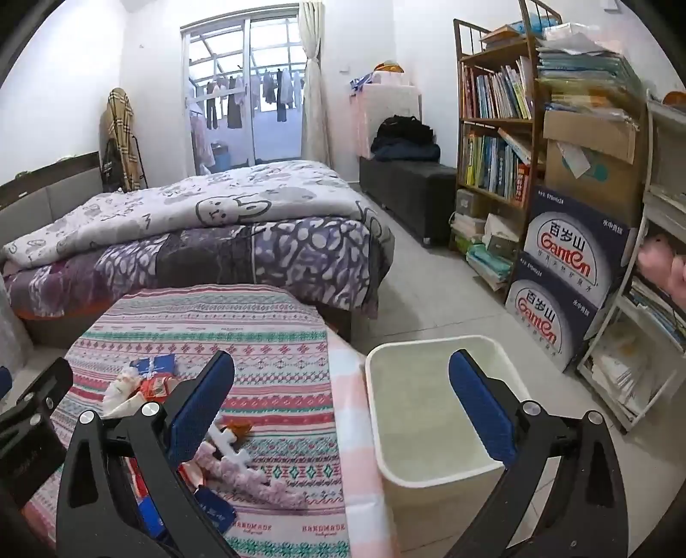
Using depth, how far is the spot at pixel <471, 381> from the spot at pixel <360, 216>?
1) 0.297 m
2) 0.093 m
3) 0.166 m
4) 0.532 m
4
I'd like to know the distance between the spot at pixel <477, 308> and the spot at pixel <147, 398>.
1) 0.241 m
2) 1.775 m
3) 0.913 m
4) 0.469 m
3
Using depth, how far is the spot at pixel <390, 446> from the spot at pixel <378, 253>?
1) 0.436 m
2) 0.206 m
1
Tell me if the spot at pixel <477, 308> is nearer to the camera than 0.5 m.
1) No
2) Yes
1
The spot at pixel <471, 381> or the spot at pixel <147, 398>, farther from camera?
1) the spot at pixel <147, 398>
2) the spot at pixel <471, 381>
1
